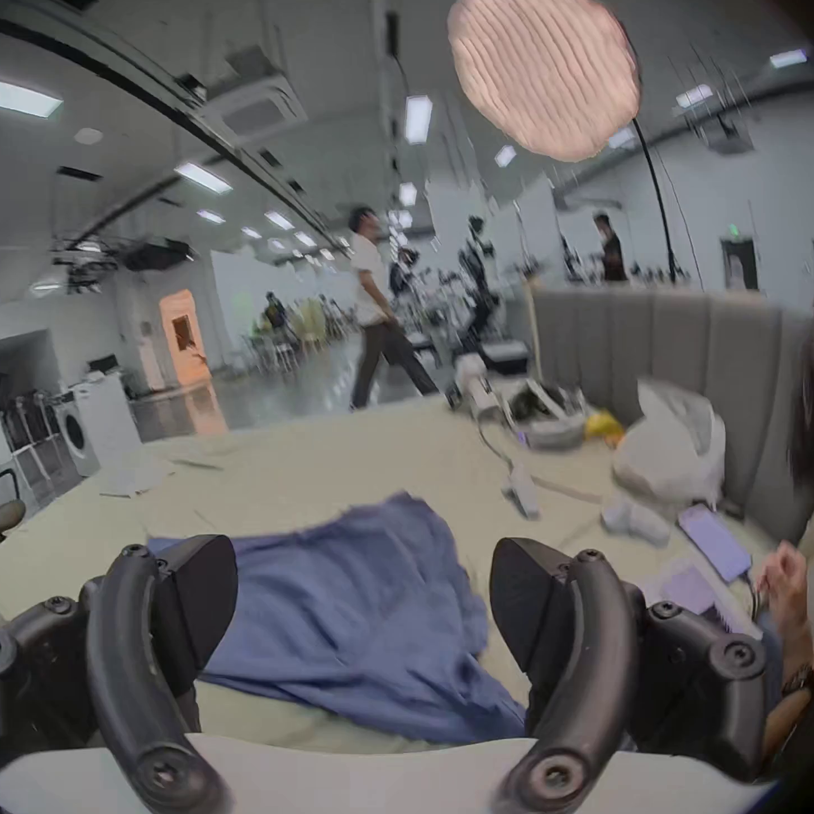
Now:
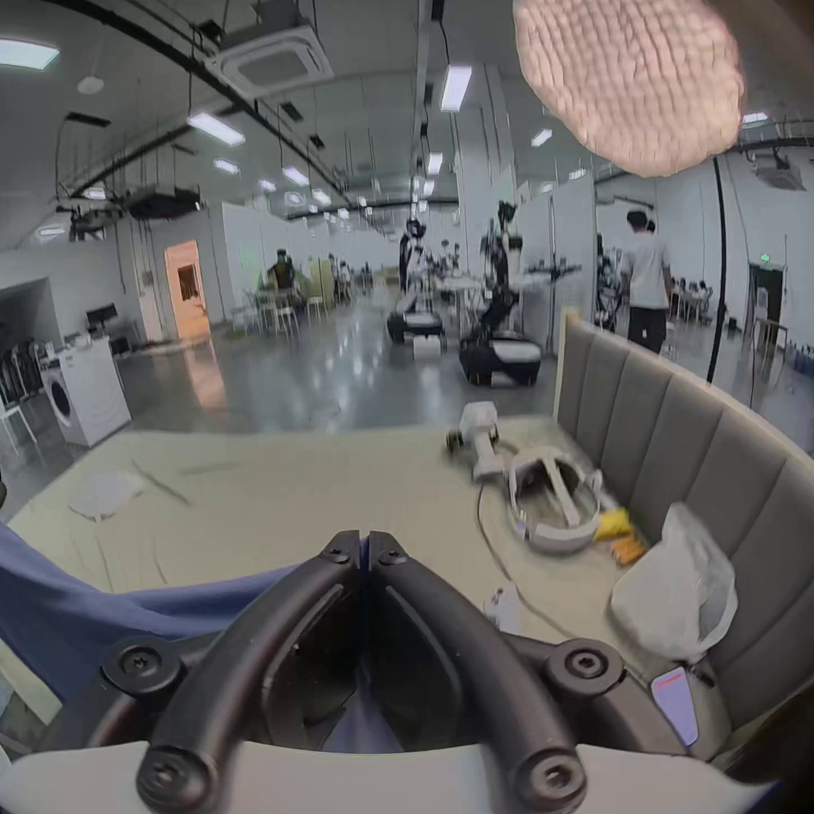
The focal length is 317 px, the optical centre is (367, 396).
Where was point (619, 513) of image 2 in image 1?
[604, 415]
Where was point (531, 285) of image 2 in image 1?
[509, 289]
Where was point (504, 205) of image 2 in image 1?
[474, 220]
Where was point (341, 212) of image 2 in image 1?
[324, 253]
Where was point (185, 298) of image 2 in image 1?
[182, 348]
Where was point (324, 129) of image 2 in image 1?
[302, 174]
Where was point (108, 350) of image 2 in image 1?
[119, 384]
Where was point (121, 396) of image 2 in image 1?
[133, 427]
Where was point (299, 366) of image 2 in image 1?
[300, 400]
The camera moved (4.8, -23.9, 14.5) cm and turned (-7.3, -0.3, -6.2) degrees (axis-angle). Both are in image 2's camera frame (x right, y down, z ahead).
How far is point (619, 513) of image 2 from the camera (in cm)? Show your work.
Match in image 1: (604, 415)
Lens distortion: too large to triangulate
Estimated depth: about 54.2 cm
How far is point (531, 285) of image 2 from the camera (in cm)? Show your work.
Match in image 1: (509, 289)
Lens distortion: too large to triangulate
Estimated depth: about 223.6 cm
